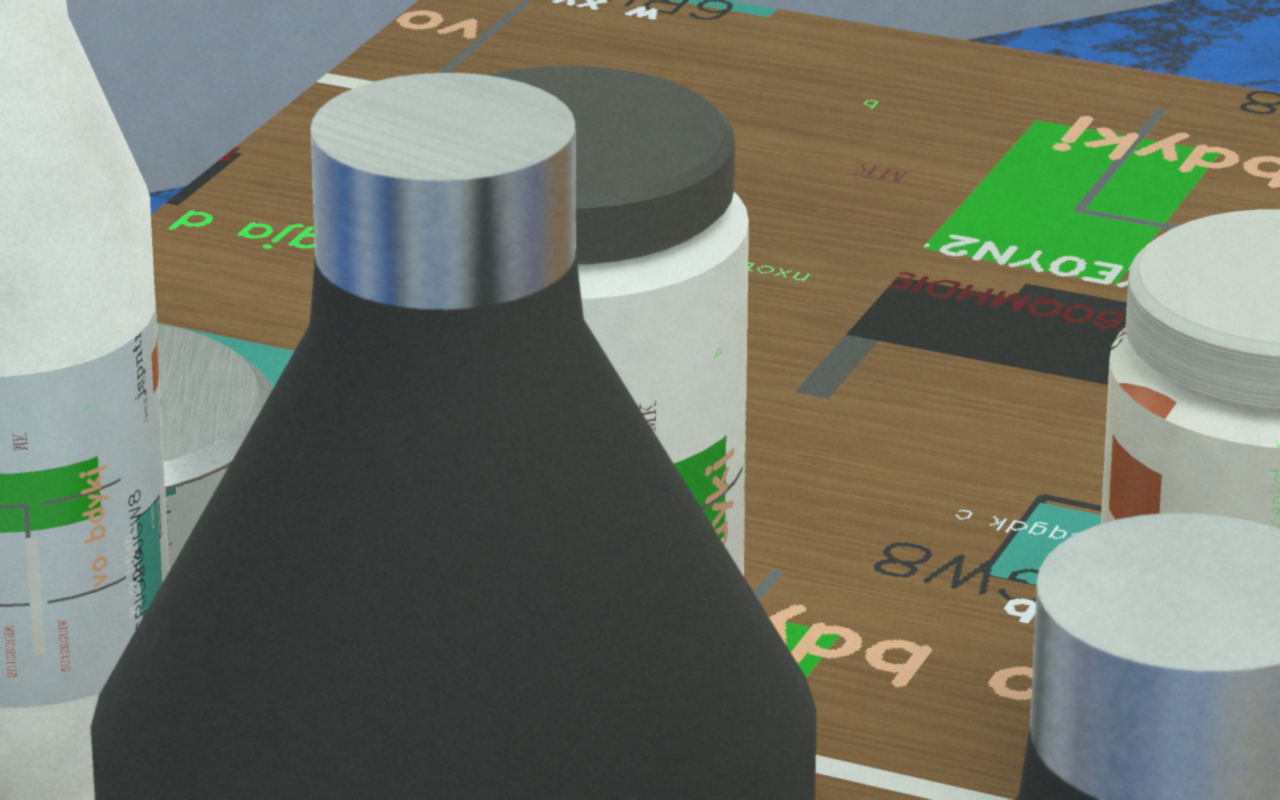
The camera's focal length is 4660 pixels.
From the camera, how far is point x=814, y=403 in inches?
Approximately 45.2 inches

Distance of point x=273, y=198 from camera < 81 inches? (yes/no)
Yes

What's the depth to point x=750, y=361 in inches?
Approximately 46.0 inches

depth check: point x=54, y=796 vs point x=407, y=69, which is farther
Point x=407, y=69

